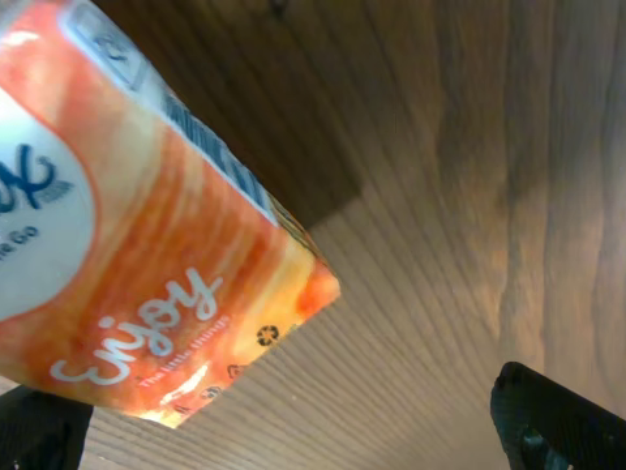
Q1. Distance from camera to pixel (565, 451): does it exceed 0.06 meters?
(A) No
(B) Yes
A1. B

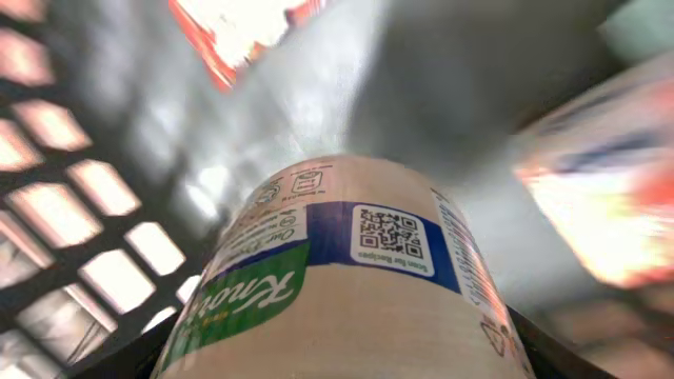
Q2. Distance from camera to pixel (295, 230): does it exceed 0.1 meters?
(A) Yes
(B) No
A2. B

